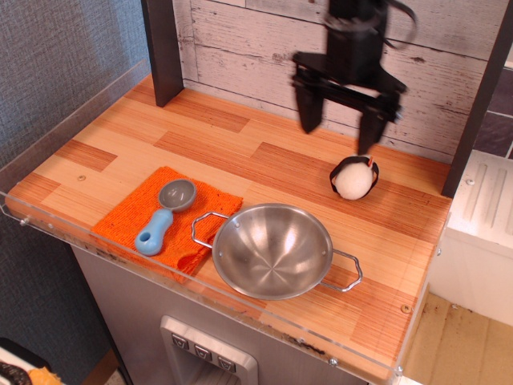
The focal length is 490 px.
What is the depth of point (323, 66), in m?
0.399
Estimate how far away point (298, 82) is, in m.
0.413
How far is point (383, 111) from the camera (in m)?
0.383
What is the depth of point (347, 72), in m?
0.377
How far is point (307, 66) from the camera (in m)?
0.403
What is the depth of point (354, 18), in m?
0.346
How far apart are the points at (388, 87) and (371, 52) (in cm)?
3.2
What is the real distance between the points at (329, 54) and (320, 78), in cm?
4.2
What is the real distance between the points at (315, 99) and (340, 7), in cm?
10.0
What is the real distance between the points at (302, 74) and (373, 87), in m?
0.069
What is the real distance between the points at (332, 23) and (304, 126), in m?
0.108
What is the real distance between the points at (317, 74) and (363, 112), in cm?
6.0
